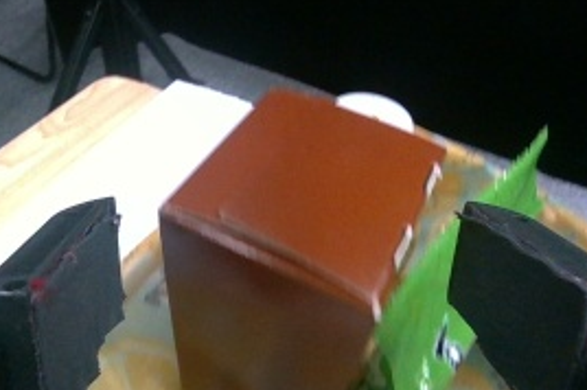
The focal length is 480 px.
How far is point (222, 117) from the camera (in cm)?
42.7
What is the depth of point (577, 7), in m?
0.872
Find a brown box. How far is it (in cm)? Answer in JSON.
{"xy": [294, 281], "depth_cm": 8.9}
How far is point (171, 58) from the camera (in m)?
1.350
